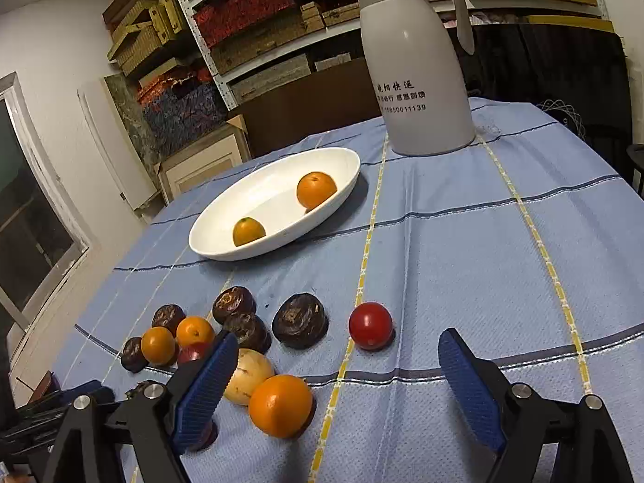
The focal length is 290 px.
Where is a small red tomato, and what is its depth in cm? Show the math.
Pixel: (369, 323)
Opposite edges: (371, 302), (371, 349)
Span in pixels = 349 − 302 = 47 px
Physical span ≈ 3.0 cm
Distance from the camera = focal length × physical span ÷ span in pixels = 290 × 3.0 ÷ 47 = 18.5 cm
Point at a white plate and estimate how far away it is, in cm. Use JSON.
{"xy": [264, 196], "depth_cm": 44.0}
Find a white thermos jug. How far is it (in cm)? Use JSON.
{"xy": [408, 47], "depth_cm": 28.6}
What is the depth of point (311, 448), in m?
0.14
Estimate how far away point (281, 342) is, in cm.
21.3
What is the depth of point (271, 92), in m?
1.07
